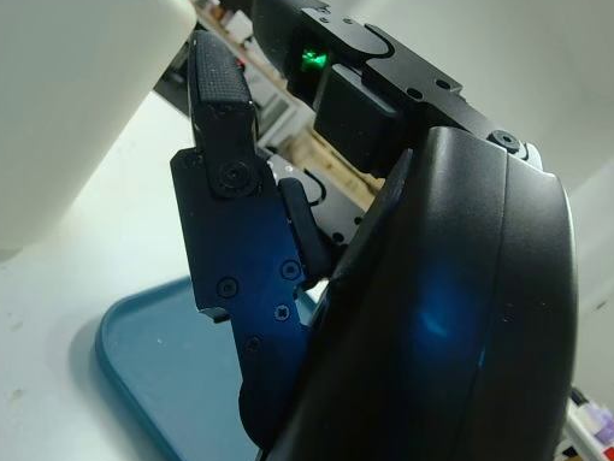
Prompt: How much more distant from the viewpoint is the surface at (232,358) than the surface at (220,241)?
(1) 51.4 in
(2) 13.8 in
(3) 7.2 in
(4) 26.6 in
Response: 3

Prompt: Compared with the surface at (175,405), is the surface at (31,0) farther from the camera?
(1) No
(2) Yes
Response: 1

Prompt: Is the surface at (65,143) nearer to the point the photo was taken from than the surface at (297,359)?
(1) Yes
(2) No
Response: 2

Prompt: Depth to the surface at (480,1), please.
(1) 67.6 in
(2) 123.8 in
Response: 2

